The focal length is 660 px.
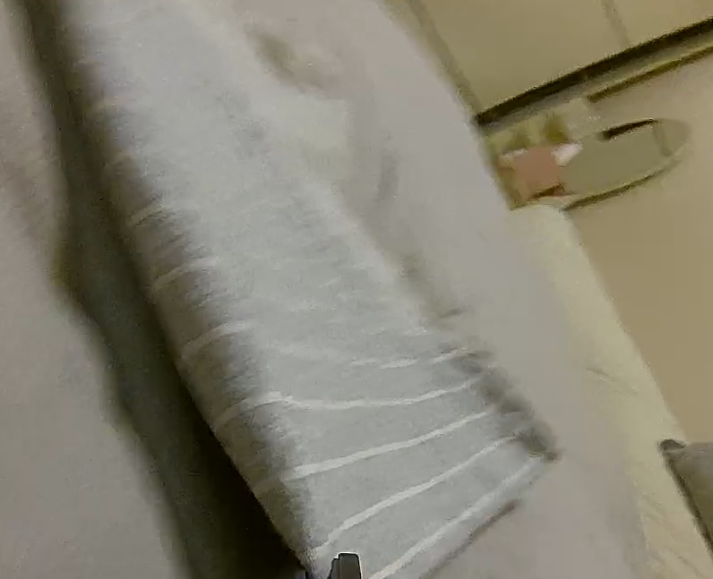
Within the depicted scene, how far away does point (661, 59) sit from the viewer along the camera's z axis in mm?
2257

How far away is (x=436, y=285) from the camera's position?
0.453 m

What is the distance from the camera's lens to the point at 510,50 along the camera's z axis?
2.311m

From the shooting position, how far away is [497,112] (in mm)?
2449

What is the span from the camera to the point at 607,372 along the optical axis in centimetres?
98.1

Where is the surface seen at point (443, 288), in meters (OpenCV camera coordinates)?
(0.060, -0.001, 0.460)

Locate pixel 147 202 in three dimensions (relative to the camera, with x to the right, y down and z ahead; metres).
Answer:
(-0.056, -0.025, 0.175)

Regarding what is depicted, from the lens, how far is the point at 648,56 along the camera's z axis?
229.5 cm

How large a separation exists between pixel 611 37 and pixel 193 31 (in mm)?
2434

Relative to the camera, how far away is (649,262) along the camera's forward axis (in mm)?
1450

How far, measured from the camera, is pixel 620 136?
196.4cm

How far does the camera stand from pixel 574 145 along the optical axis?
1968 mm

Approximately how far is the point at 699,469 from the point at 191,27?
0.797m

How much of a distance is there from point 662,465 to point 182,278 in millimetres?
804

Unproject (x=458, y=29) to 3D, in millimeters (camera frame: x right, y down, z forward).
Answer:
(363, -950, 2253)

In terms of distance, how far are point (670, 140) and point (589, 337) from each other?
3.534ft
